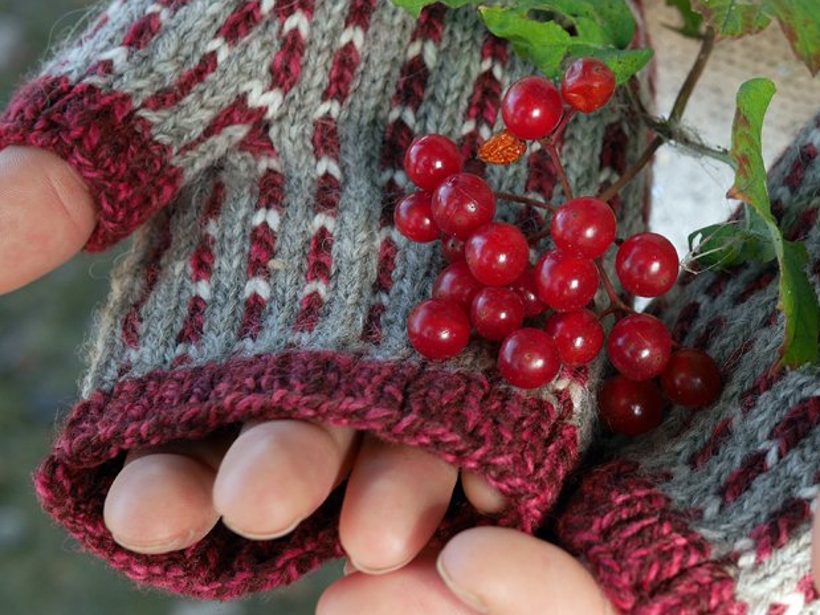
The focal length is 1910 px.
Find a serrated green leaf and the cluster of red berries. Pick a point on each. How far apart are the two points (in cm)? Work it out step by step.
Serrated green leaf: at (758, 204), depth ≈ 28.2 cm
Cluster of red berries: at (550, 277), depth ≈ 28.8 cm
Difference in the image plane ≈ 3.3 cm
Depth difference = 28.8 - 28.2 = 0.6 cm
Total distance = √(difference in the image plane² + depth difference²) = √(3.3² + 0.6²) = 3.4 cm
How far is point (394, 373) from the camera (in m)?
0.284
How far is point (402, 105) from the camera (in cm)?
32.1
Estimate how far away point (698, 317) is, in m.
0.316
